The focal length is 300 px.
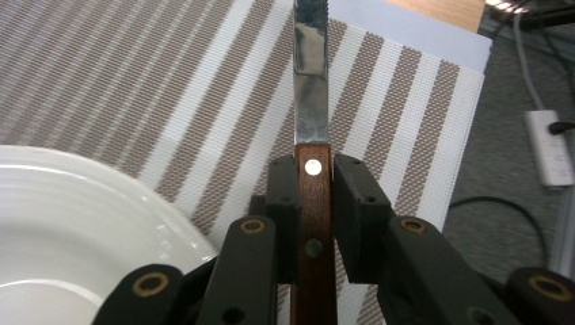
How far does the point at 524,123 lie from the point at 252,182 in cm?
100.0

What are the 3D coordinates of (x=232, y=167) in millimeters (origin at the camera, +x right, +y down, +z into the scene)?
(-28, 3, 150)

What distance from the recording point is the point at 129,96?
157 mm

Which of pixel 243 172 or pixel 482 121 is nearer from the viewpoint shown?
pixel 243 172

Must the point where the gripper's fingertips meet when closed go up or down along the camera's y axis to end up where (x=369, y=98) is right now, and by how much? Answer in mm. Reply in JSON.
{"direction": "up", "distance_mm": 41}

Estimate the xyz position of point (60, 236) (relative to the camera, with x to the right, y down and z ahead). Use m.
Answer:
(-0.089, 0.029, 0.115)

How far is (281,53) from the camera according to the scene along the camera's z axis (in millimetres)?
165

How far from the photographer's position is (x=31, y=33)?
16.3 cm

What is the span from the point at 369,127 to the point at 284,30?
74mm

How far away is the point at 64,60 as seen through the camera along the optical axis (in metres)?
0.160

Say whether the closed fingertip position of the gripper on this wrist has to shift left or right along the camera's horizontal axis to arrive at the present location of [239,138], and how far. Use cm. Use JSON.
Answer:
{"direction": "left", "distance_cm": 3.3}

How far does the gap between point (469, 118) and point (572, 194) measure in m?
0.946

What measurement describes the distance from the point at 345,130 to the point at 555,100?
41.42 inches

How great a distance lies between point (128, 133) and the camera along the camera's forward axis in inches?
6.00

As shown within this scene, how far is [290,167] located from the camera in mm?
92

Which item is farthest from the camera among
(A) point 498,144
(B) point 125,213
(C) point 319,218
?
(A) point 498,144

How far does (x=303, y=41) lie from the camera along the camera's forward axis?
4.11 inches

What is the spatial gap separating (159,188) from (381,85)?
0.129 m

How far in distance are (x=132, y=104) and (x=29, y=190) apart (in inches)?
2.45

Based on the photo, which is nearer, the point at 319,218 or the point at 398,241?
the point at 398,241

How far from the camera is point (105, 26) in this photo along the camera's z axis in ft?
0.545

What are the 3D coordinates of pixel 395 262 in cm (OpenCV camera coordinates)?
(2.4, 2.2, 6.4)

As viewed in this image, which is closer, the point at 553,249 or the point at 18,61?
the point at 18,61

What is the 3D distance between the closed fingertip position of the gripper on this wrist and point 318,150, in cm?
2.1

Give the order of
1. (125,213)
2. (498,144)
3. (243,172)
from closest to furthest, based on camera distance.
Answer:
1. (125,213)
2. (243,172)
3. (498,144)

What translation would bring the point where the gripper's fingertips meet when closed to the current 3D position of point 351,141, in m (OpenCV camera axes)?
(0.025, -0.017, 0.042)

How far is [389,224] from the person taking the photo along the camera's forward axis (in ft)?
0.231
